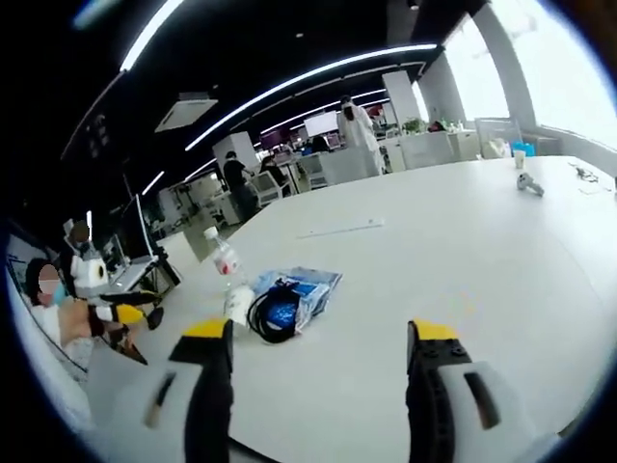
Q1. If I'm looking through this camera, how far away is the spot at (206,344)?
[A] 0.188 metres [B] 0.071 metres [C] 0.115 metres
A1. [B] 0.071 metres

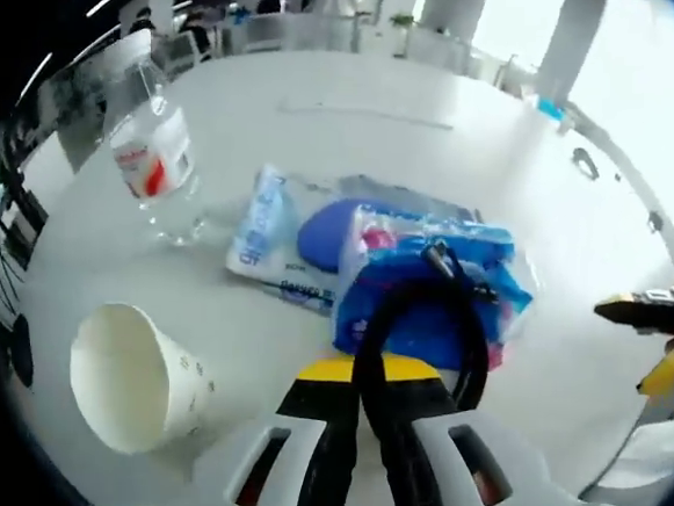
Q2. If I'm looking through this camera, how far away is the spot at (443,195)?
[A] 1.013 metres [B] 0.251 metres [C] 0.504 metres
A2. [B] 0.251 metres

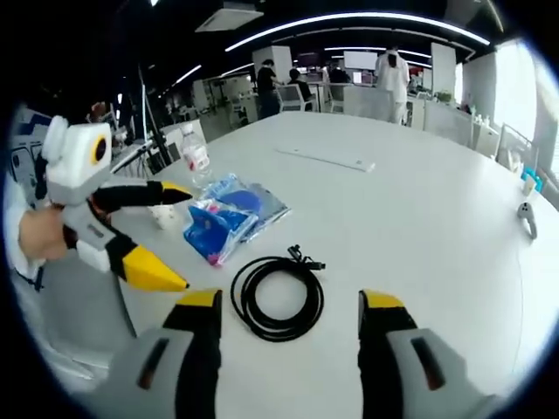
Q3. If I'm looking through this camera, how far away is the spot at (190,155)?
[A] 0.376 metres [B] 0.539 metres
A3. [A] 0.376 metres

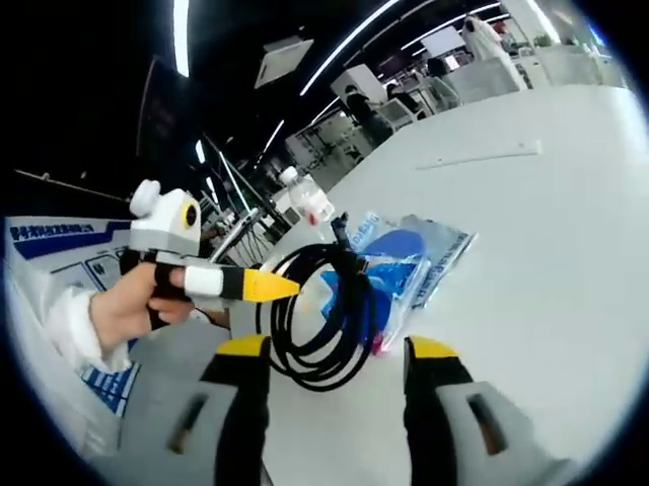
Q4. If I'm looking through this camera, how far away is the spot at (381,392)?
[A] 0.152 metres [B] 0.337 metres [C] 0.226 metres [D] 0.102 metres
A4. [A] 0.152 metres

